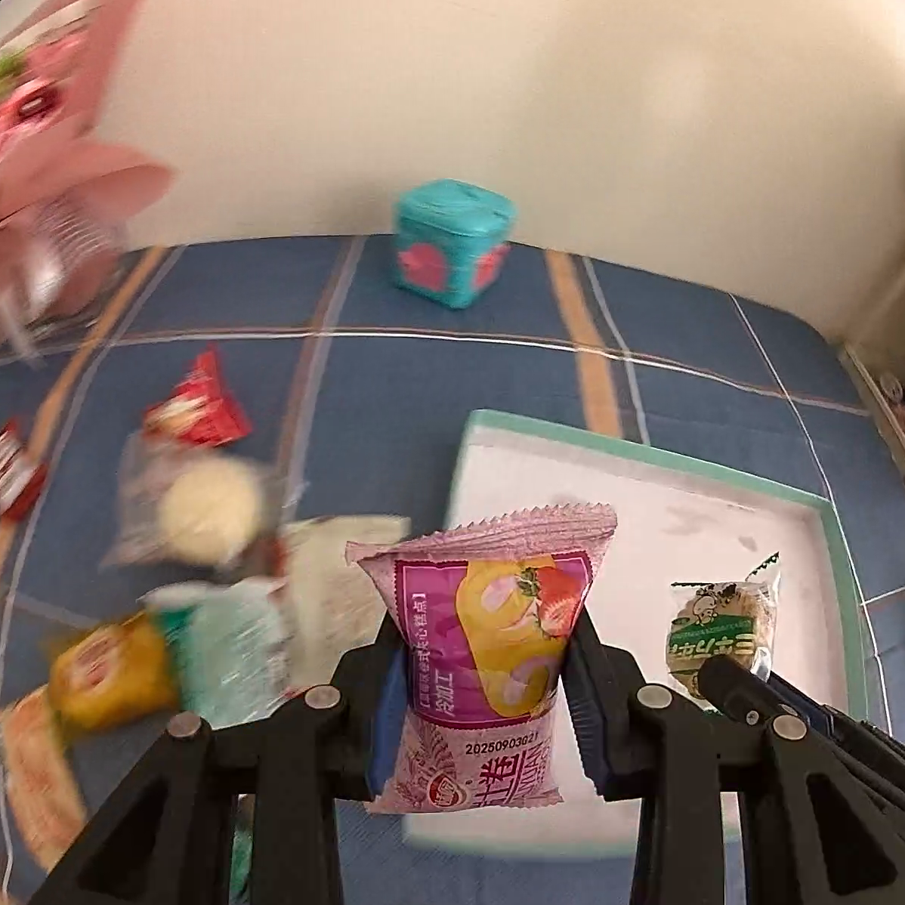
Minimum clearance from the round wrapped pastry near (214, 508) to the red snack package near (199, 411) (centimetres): 1.9 cm
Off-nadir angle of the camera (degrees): 35°
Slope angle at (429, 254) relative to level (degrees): 87°
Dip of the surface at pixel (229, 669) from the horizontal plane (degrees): 59°
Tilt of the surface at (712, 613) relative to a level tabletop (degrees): 55°
